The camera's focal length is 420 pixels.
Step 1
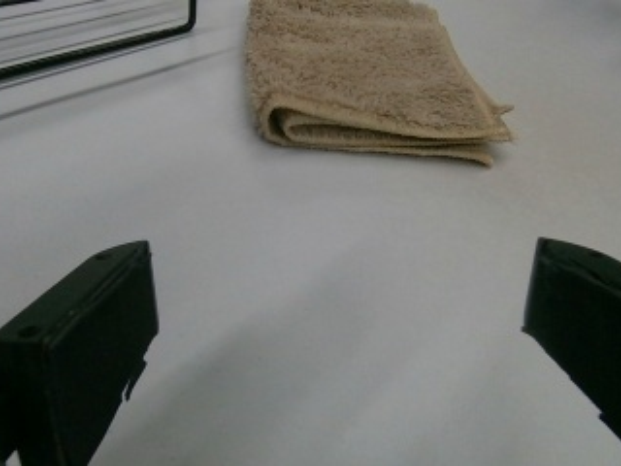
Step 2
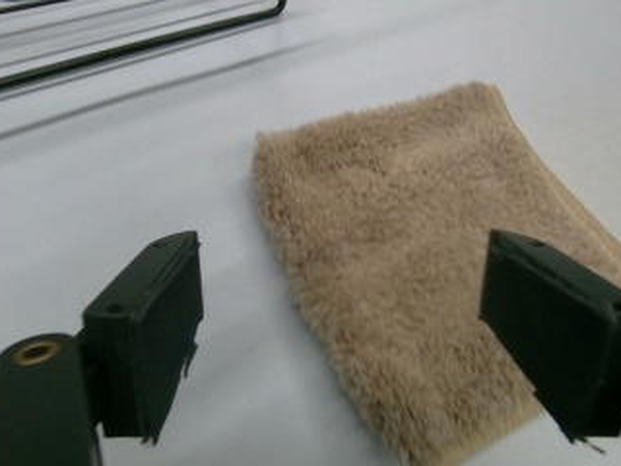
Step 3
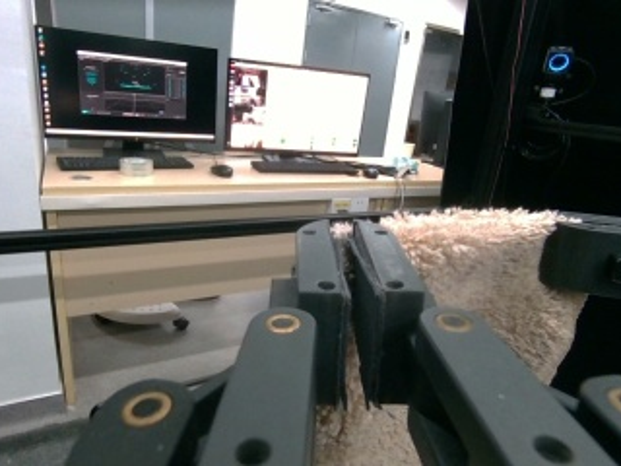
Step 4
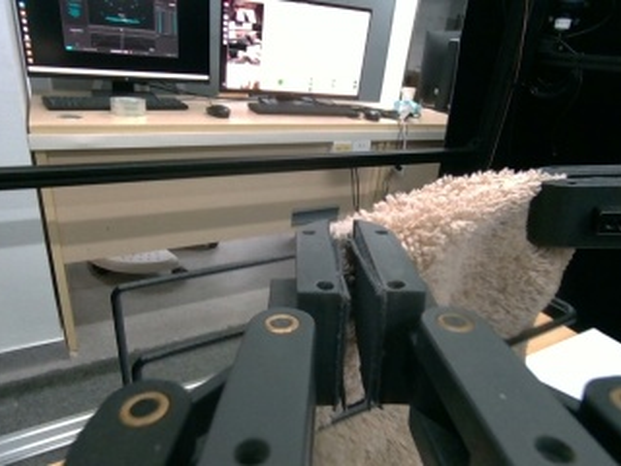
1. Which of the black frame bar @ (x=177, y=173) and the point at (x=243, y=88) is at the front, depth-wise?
The closer one is the black frame bar @ (x=177, y=173).
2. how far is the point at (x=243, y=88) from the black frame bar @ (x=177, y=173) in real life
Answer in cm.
approx 81.8 centimetres
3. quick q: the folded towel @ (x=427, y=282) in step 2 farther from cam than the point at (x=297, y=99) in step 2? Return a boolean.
false
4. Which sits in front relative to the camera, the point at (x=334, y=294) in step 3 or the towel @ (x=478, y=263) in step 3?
the point at (x=334, y=294) in step 3
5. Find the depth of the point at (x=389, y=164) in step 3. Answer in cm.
Roughly 203.9 centimetres.
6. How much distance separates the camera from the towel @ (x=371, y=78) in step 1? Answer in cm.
Approximately 21.4 centimetres.
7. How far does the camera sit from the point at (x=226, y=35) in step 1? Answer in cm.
Somewhere near 24.3 centimetres.
